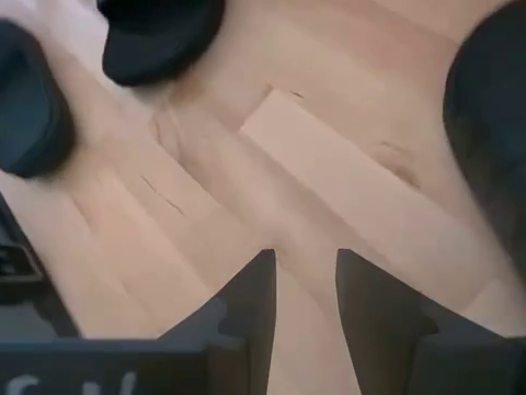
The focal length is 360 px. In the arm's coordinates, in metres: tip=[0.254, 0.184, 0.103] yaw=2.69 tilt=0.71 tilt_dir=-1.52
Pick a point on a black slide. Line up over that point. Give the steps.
Black slide: at (163, 31)
Going straight down, the gripper lands at: (366, 274)
Gap right in the image ≈ -0.146 m
Gap up in the image ≈ 0.195 m
Image right, in the arm's axes = (cos(yaw), sin(yaw)) = (cos(2.69), sin(2.69)) = (-0.900, 0.436)
Image up, in the arm's axes = (-sin(yaw), cos(yaw)) = (-0.436, -0.900)
Move = gap right × image right + gap up × image up = -0.146 × (-0.900, 0.436) + 0.195 × (-0.436, -0.900) = (0.046, -0.239) m
New position = tip + move = (0.254, 0.184) + (0.046, -0.239) = (0.300, -0.055) m
Length of the move = √(0.046² + (-0.239)²) = 0.243 m
Already lined up (within 0.02 m)? 0.243 ≥ 0.02, so no
